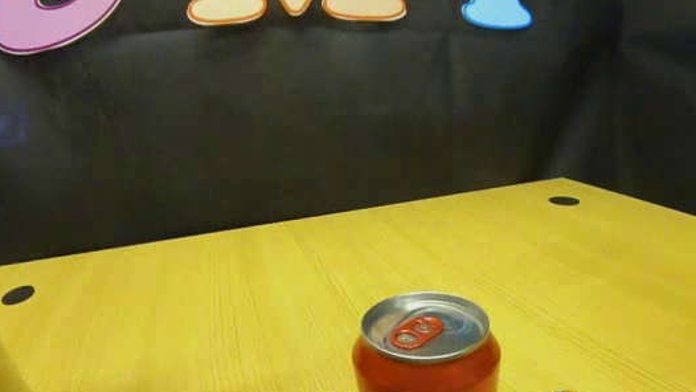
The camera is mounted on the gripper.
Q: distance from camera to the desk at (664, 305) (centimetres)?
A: 28.0cm or so.
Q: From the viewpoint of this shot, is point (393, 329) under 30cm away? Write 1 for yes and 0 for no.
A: 1
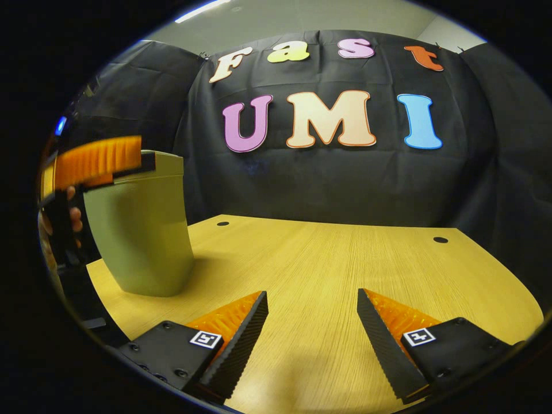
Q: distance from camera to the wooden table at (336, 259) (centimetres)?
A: 40.3cm or so.
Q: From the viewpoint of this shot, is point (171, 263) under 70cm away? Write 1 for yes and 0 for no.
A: 1
